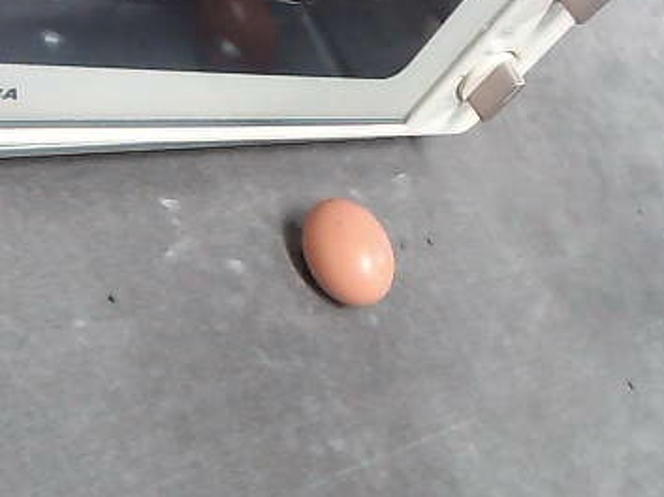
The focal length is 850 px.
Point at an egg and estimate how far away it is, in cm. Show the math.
Position in the image: (345, 240)
Opposite edges: (323, 201), (374, 302)
Size in pixels = √((374 - 323)² + (302 - 201)²) = 113 px
Physical size ≈ 5.8 cm
Depth = focal length × physical size / size in pixels = 850 × 5.8 / 113 = 43.6 cm
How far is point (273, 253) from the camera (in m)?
0.44
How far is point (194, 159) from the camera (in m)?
0.45
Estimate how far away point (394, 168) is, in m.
0.54
